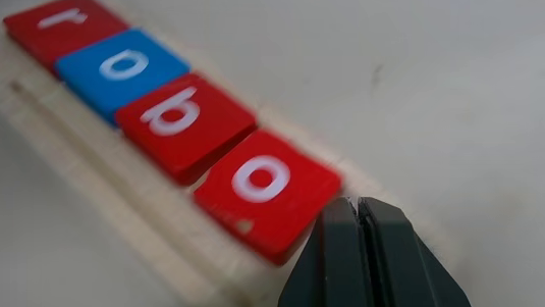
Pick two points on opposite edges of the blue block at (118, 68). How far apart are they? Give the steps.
Actual size: about 2.9 cm
Edges: (80, 96), (156, 42)
Size in pixels = sqrt((156 - 80)^2 + (96 - 42)^2) = 93 px
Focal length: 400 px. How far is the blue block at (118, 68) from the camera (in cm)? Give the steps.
Depth = focal length * actual size / size in pixels = 400 * 2.9 / 93 = 12.5 cm
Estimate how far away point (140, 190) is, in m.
0.106
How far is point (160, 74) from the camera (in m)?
0.123
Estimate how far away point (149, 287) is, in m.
0.095
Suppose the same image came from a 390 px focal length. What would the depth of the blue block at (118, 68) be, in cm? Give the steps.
Depth = focal length * actual size / size in pixels = 390 * 2.9 / 93 = 12.2 cm
